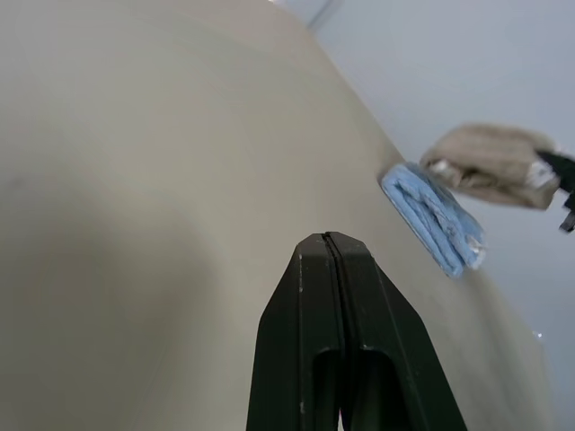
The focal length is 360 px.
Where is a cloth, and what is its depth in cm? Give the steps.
Position in the image: (452, 235)
Endpoints: (398, 165), (476, 267)
Apparent span = sqrt((476 - 398)^2 + (267 - 165)^2) = 128 px
Real span ≈ 18.4 cm
Depth = focal length * real span / apparent span = 360 * 18.4 / 128 = 51.7 cm
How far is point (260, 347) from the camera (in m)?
0.06
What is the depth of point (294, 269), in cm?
7.4
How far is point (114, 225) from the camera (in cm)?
16.3
